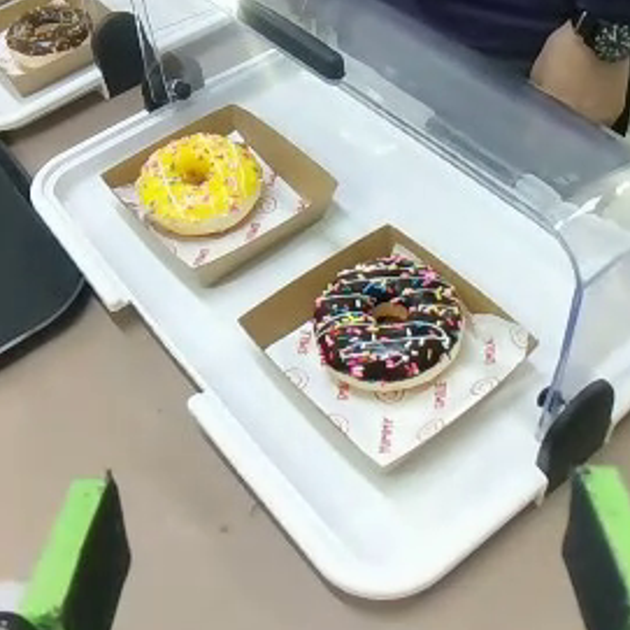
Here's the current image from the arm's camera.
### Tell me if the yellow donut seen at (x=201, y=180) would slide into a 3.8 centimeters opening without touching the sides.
no

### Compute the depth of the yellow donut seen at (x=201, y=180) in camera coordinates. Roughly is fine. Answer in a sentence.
It's 64 centimeters away.

